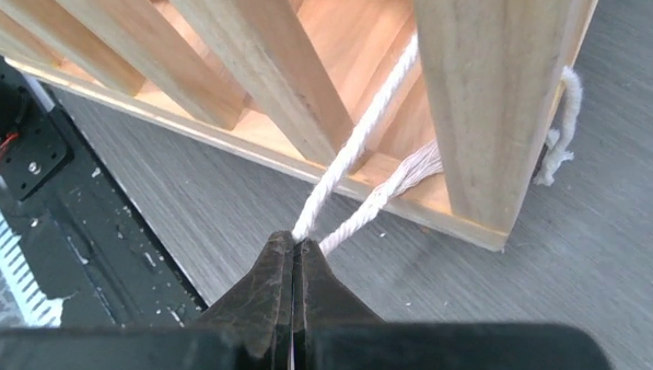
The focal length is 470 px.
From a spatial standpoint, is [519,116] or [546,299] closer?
[519,116]

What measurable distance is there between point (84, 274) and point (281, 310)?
1.177 ft

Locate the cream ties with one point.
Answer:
[361,138]

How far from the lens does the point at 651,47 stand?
0.324m

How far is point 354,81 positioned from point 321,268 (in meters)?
0.171

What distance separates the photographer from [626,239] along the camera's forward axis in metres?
0.291

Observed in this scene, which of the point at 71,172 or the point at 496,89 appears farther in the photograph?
the point at 71,172

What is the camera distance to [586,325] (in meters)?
0.283

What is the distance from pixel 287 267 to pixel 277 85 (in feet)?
0.204

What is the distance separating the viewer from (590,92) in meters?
0.325

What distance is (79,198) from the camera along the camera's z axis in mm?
414

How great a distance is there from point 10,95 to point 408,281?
1.340ft

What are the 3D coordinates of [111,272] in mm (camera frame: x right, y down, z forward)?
(-178, 72, 381)

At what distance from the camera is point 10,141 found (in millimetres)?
449

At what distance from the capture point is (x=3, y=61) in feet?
1.608

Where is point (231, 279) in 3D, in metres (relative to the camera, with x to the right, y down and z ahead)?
(-0.072, 0.071, 0.351)

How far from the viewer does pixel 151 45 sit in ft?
0.589

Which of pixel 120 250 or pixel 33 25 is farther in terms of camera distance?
pixel 120 250
